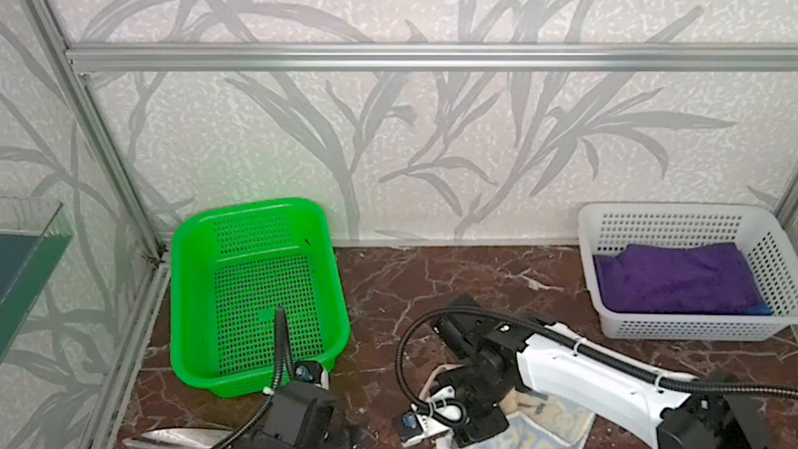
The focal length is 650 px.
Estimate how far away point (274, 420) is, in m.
0.655
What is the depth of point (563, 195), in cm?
121.0
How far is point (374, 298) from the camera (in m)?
1.164
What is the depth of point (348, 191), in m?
1.194
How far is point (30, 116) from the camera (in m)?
0.916
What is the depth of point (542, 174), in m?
1.171
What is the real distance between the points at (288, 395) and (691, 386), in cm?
38.4
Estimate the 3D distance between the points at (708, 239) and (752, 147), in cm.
17.5
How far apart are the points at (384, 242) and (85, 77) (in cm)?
56.1
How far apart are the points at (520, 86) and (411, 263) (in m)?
0.376
